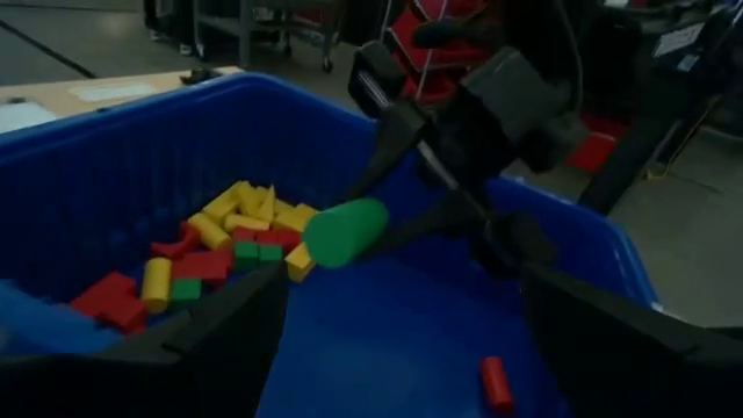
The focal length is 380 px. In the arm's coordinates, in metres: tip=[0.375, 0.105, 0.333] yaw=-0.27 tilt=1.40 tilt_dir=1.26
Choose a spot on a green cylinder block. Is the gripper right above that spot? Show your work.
Green cylinder block: pixel (344, 232)
Going straight down, the gripper lands: below the picture
Error right in the picture ≈ -0.015 m
Error up in the picture ≈ 0.088 m
Picture right, in the arm's axes = (cos(yaw), sin(yaw)) = (cos(-0.27), sin(-0.27)) = (0.964, -0.267)
Picture up, in the arm's axes = (-sin(yaw), cos(yaw)) = (0.267, 0.964)
Move = error right × picture right + error up × picture up = -0.015 × (0.964, -0.267) + 0.088 × (0.267, 0.964) = (0.009, 0.089) m
Target = tip + move = (0.375, 0.105) + (0.009, 0.089) = (0.384, 0.194) m
Length of the move = √(0.009² + 0.089²) = 0.089 m
Lined up (within 0.02 m)? 0.089 ≥ 0.02, so no
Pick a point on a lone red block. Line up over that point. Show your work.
Lone red block: pixel (495, 383)
Going straight down, the gripper lands: below the picture
Error right in the picture ≈ 0.212 m
Error up in the picture ≈ 0.200 m
Picture right, in the arm's axes = (cos(yaw), sin(yaw)) = (cos(-0.27), sin(-0.27)) = (0.964, -0.267)
Picture up, in the arm's axes = (-sin(yaw), cos(yaw)) = (0.267, 0.964)
Move = error right × picture right + error up × picture up = 0.212 × (0.964, -0.267) + 0.200 × (0.267, 0.964) = (0.258, 0.136) m
Target = tip + move = (0.375, 0.105) + (0.258, 0.136) = (0.633, 0.241) m
Length of the move = √(0.258² + 0.136²) = 0.292 m
Lined up before moving (within 0.02 m)? 0.292 ≥ 0.02, so no
